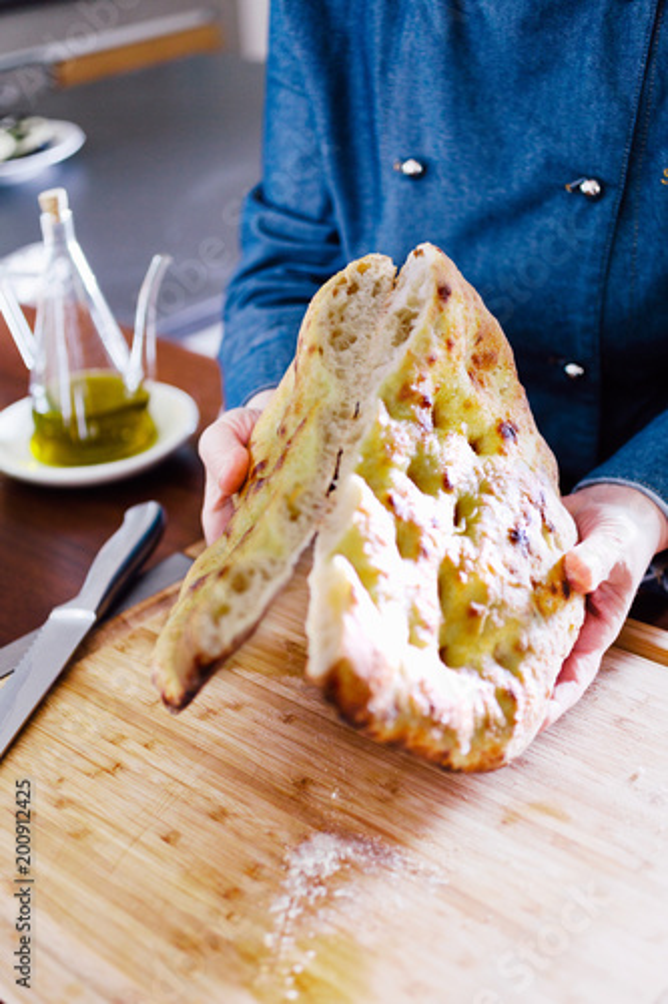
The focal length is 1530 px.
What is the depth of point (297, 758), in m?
0.835
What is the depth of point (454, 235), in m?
1.012
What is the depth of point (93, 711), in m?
0.865
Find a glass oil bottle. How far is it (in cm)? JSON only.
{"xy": [81, 360], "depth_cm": 105.9}
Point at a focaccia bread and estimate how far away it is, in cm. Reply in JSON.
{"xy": [400, 523], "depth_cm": 77.0}
